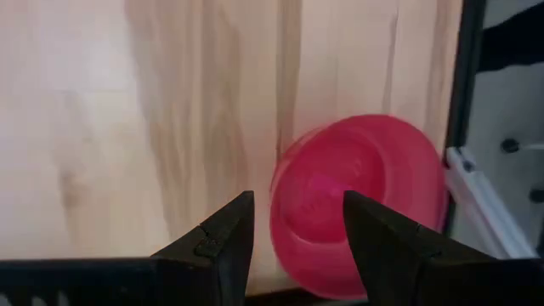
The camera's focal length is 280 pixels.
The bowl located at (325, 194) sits 22.7cm from the camera.
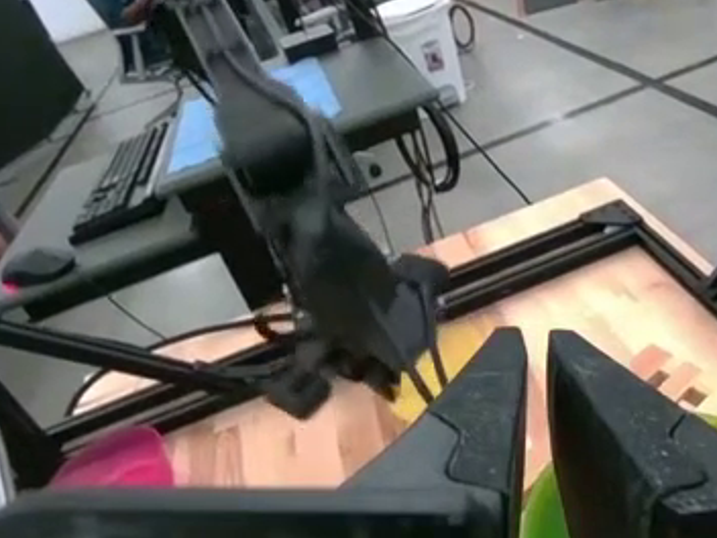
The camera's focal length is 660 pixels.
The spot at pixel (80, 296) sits 114.1cm from the camera.
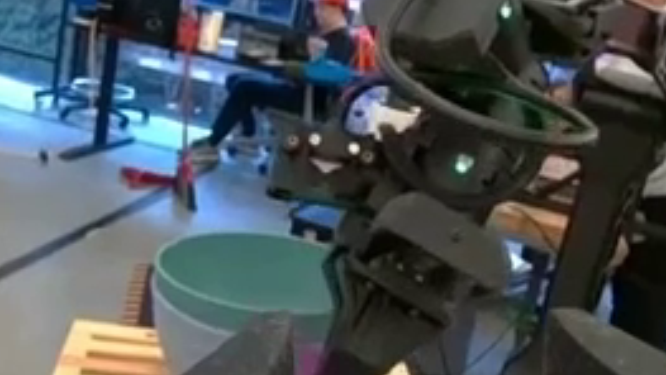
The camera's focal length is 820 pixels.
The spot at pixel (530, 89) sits 42.1cm from the camera.
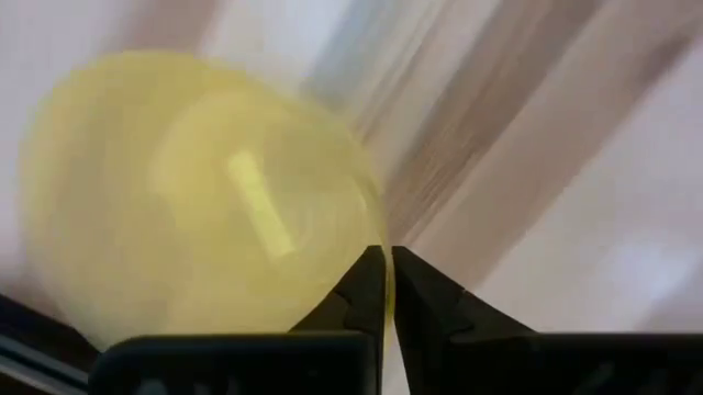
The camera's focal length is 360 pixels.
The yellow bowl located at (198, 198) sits 16.7cm from the camera.
